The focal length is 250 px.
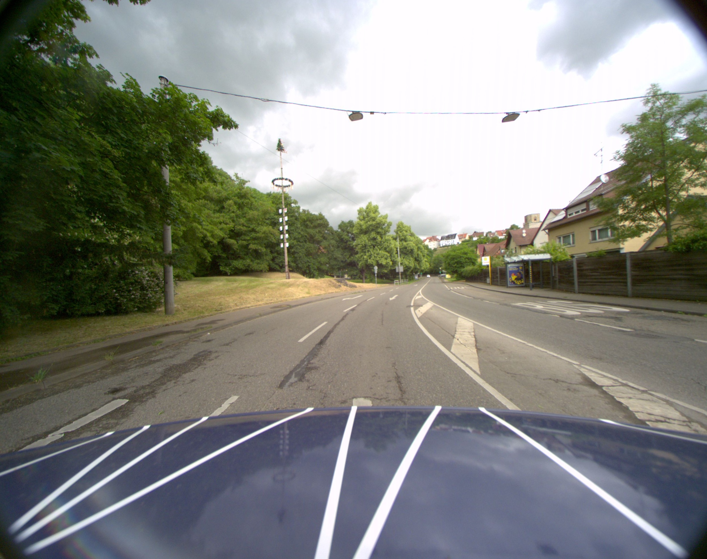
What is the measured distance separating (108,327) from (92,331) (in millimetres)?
546

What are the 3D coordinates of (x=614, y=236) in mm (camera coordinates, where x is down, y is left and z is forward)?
(-2311, -13076, 12483)

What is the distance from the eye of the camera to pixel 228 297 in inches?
637

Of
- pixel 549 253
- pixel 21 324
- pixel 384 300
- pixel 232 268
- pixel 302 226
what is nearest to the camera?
pixel 21 324

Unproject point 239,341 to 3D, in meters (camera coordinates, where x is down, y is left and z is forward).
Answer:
(1.70, 3.33, 7.15)

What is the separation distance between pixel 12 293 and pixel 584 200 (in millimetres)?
38380

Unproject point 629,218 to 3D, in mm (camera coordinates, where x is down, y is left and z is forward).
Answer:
(-3075, -13285, 12033)

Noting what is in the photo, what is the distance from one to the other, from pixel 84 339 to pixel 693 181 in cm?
2068

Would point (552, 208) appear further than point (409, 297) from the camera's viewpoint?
Yes

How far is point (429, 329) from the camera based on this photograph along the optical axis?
26.3 ft

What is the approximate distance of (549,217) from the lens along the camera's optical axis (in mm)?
39941

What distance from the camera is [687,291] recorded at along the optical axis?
9.25 meters

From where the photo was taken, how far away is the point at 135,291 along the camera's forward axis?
1011 centimetres

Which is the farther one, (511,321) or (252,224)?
(252,224)

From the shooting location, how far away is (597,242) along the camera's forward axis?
79.1ft

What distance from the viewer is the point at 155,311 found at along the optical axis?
10.7 meters

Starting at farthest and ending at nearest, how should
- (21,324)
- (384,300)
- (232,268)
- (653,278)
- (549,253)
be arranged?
(232,268), (549,253), (384,300), (653,278), (21,324)

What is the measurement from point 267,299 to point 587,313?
1679 centimetres

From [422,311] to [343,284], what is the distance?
1943 cm

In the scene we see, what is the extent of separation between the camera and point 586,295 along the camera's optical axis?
13.8 m

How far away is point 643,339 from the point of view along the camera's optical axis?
20.4 ft

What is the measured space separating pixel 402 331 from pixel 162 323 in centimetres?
887

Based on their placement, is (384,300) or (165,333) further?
(384,300)
